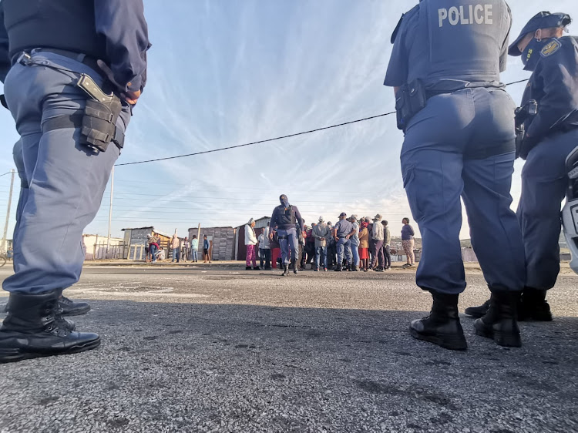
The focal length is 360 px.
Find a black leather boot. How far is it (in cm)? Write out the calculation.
Location: (57, 318)
Edge pixels: (6, 304), (75, 324)
Span in the image = sqrt((75 - 6)**2 + (324 - 304)**2) = 72 px
Real span ~ 20.2 cm
Depth = focal length * real span / span in the image = 360 * 20.2 / 72 = 101.0 cm
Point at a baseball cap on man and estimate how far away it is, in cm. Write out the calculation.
Location: (539, 24)
Edge pixels: (508, 48), (567, 14)
Span in the image = sqrt((567 - 508)**2 + (48 - 14)**2) = 68 px
Real span ~ 27.2 cm
Depth = focal length * real span / span in the image = 360 * 27.2 / 68 = 144.0 cm
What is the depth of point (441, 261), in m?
1.086
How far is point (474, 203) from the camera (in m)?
1.179
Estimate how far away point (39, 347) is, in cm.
94.4
